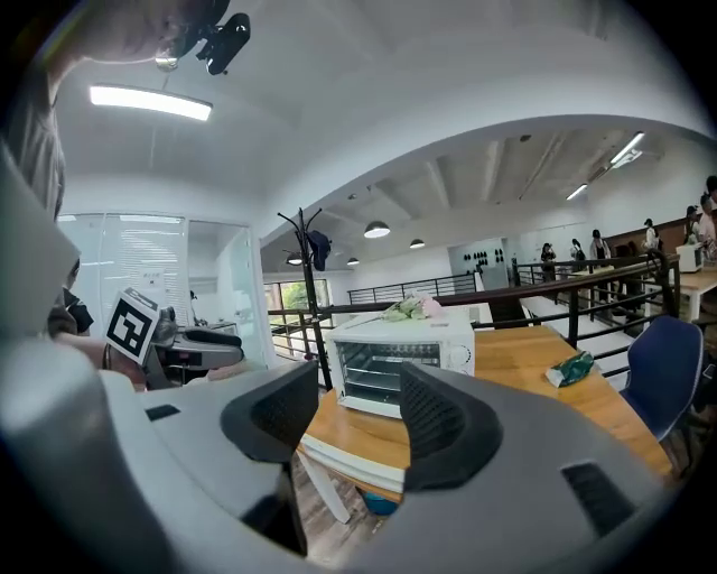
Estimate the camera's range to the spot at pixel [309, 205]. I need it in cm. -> 176.0
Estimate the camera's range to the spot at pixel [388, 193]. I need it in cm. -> 400.4
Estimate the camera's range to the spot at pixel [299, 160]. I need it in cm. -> 189.2
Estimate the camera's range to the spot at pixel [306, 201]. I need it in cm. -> 179.9
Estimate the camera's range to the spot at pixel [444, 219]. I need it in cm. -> 530.2
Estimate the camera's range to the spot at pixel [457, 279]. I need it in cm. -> 554.4
